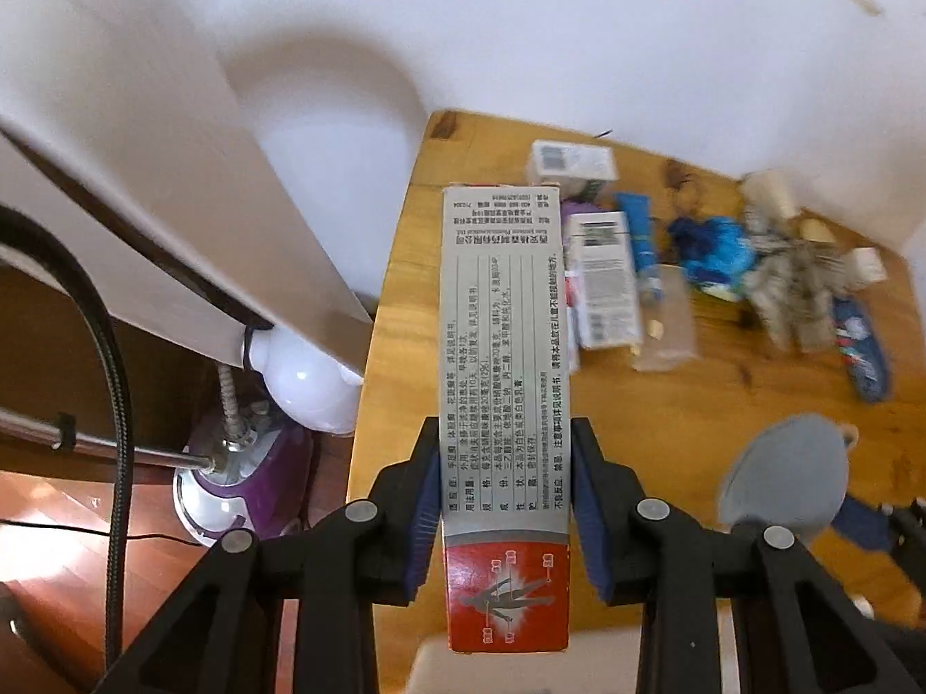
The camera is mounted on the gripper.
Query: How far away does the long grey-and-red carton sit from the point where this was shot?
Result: 11.0 cm
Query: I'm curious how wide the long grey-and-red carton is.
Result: 3.3 cm
